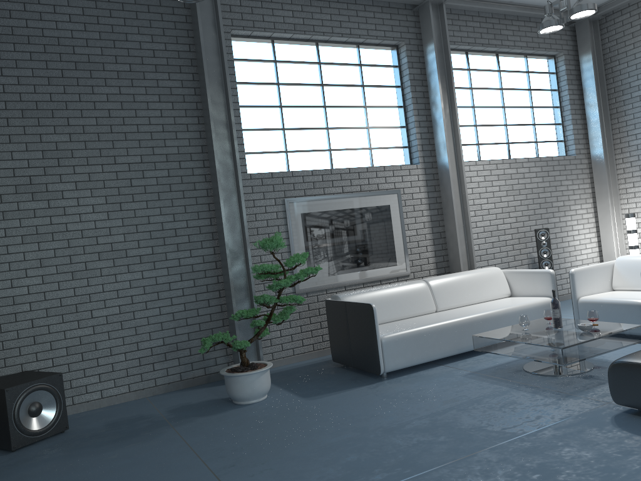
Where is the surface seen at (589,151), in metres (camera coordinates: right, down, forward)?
(3.94, -1.29, 8.11)

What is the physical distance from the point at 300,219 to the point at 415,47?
2660mm

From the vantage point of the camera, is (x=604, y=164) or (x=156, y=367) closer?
(x=156, y=367)

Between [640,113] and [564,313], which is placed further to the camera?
[640,113]

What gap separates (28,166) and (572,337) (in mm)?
4634

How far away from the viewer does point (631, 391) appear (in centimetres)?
322

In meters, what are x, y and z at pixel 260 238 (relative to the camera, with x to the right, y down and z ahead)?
(-0.62, -0.02, 5.71)

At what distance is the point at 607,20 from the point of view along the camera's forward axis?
7855 millimetres

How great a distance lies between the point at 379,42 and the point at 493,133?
2.08 m

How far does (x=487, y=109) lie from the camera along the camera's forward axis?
750 centimetres

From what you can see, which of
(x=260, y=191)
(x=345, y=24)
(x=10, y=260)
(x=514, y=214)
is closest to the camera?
(x=10, y=260)

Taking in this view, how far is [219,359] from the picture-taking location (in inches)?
214

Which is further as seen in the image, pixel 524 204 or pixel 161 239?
pixel 524 204

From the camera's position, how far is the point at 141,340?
512 centimetres

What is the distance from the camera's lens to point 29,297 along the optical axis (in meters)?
4.73

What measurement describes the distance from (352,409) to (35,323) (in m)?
2.81

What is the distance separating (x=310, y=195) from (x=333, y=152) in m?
0.70

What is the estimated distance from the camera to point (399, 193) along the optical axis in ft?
21.3

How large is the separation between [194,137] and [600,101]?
589cm

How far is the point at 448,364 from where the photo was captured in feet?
16.4

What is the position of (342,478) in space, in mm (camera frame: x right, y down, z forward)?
(113, 1241, 2893)

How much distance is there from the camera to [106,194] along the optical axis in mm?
5050

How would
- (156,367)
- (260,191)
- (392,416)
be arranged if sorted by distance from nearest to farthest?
(392,416) < (156,367) < (260,191)
